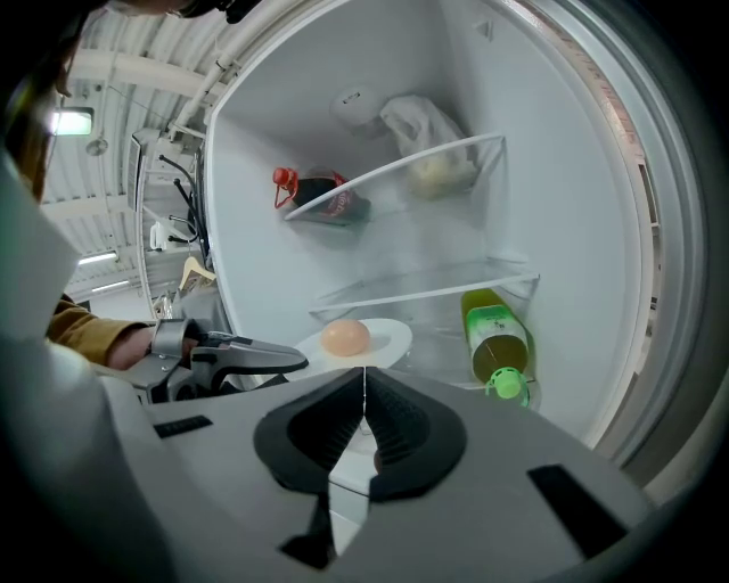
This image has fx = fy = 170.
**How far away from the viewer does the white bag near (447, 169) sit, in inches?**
11.3 inches, roughly.

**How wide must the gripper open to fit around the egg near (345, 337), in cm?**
I'd estimate 5.1 centimeters.

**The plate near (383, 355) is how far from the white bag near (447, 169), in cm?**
Approximately 36.1 centimeters.

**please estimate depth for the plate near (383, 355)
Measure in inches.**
6.2 inches, roughly.

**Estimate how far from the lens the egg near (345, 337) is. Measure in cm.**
About 17.2 centimeters.

